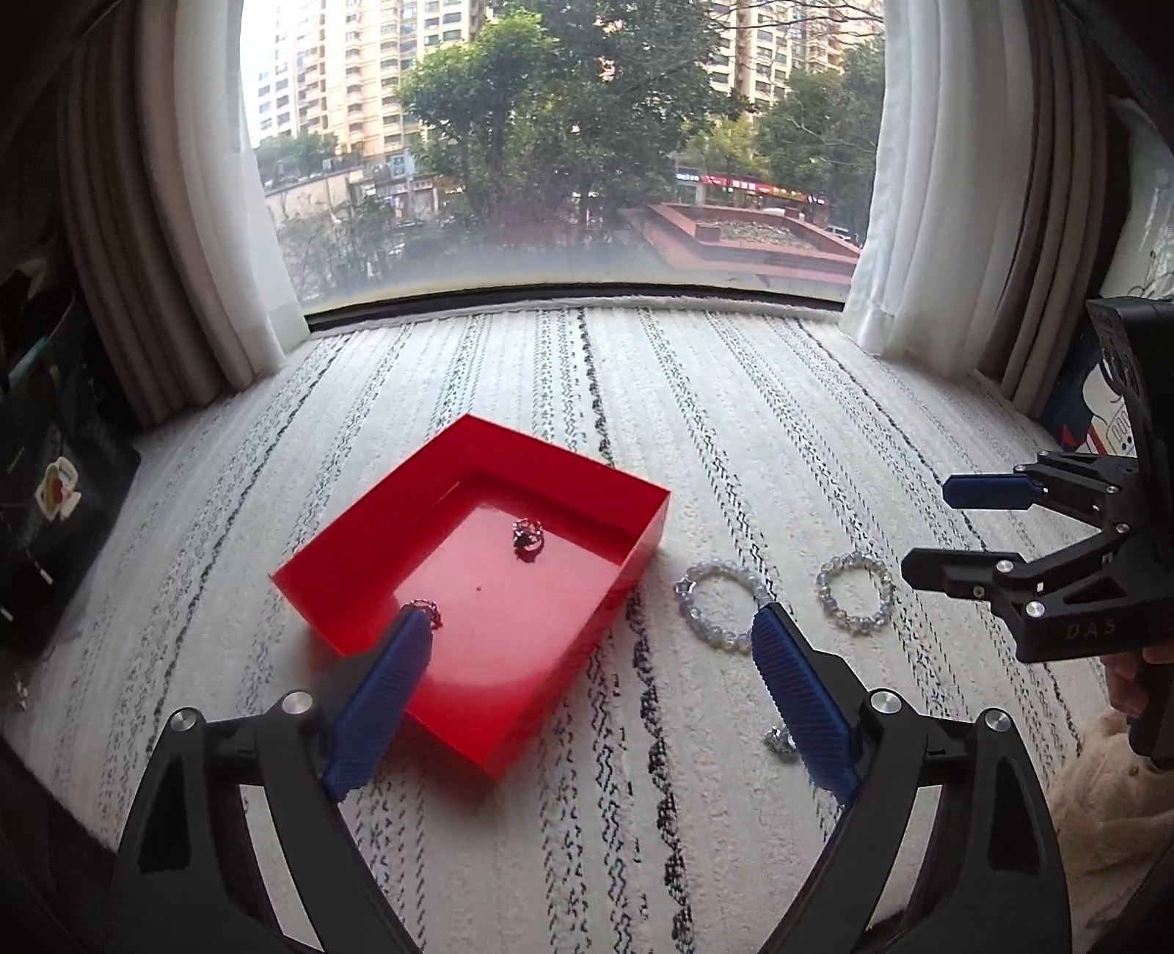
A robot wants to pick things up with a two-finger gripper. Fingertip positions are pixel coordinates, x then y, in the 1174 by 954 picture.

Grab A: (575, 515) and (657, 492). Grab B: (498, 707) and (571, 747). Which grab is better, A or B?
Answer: A

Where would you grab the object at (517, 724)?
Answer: [[581, 590], [646, 619]]

